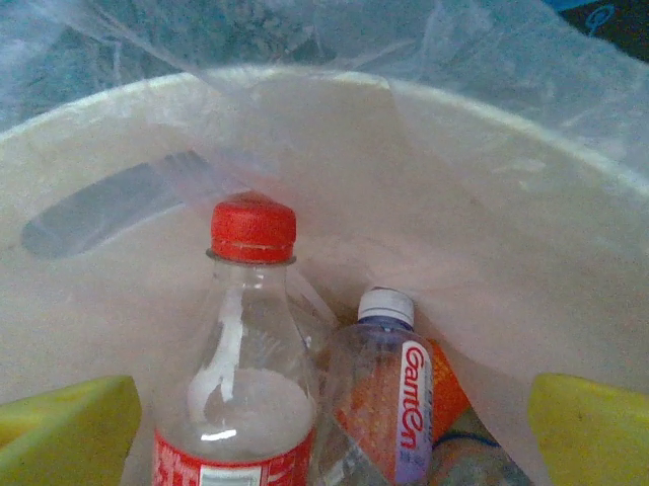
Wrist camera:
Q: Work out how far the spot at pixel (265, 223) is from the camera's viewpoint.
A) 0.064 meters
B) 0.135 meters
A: B) 0.135 meters
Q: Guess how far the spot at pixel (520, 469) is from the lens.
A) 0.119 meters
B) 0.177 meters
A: B) 0.177 meters
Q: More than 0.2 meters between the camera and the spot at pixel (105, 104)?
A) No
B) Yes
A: A) No
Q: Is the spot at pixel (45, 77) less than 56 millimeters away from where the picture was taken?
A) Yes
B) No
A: B) No
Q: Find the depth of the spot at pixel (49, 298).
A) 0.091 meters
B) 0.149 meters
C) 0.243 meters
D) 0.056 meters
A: B) 0.149 meters
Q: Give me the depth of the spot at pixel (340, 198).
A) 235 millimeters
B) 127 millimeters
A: B) 127 millimeters
